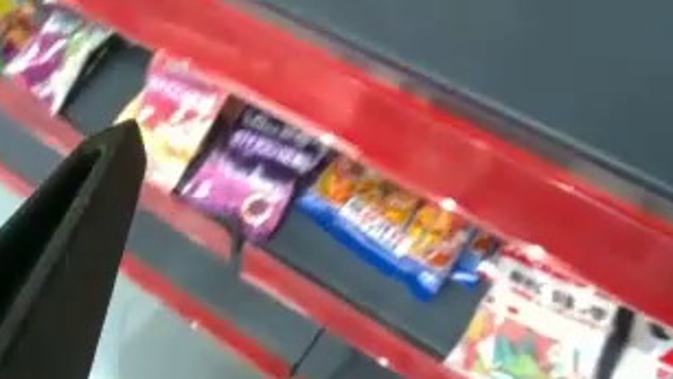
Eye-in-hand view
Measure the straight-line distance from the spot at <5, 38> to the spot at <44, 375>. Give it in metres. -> approx. 0.888 m
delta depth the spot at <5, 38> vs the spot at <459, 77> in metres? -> approx. 0.596 m
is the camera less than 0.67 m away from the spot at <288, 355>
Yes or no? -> no
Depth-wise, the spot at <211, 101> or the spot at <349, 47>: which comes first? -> the spot at <349, 47>
